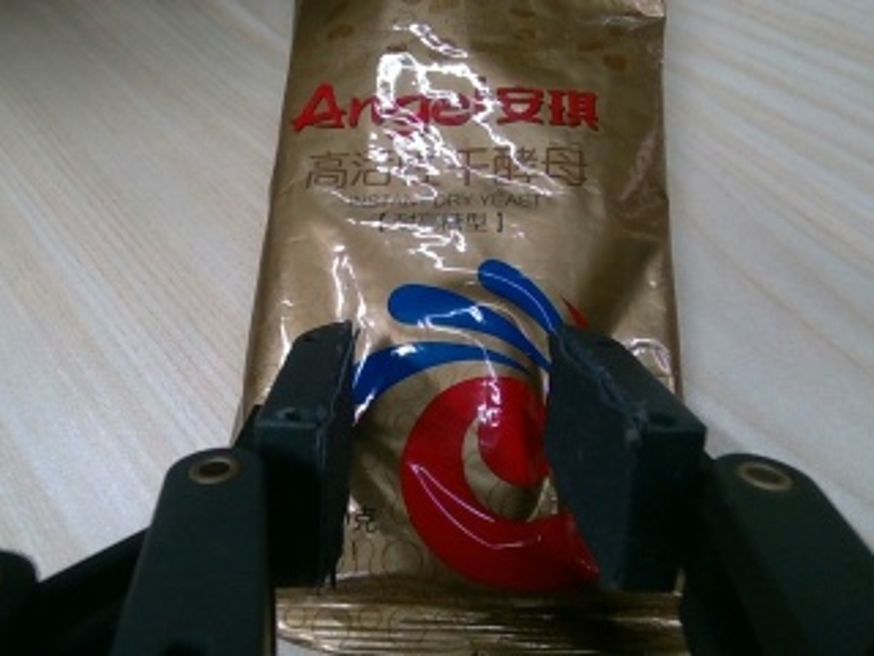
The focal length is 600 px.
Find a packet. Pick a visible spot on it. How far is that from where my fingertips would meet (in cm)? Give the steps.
Where the fingertips would meet: at (439, 362), depth ≈ 11.2 cm
Packet: at (468, 233), depth ≈ 10.0 cm
Ahead = object depth - fingertip depth = 10.0 - 11.2 = -1.2 cm
Right of the fingertips ≈ 0.4 cm
Down from the fingertips ≈ -2.2 cm
Straight-line distance = sqrt(ahead^2 + right^2 + down^2) = sqrt((-1.2)^2 + 0.4^2 + (-2.2)^2) = 2.5 cm
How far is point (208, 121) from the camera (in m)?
0.17
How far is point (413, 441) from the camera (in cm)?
9.0
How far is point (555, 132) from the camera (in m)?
0.12
